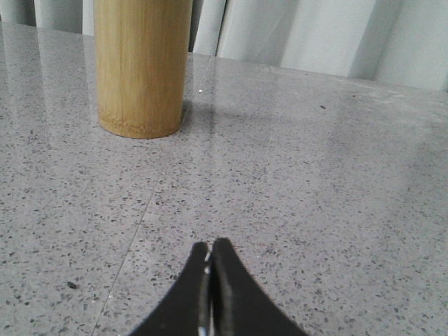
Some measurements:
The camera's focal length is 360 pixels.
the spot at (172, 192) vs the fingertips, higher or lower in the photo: higher
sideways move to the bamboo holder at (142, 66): 6 centimetres to the left
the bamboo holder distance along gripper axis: 21 centimetres
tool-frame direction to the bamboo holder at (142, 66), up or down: up
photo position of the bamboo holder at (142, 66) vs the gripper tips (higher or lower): higher
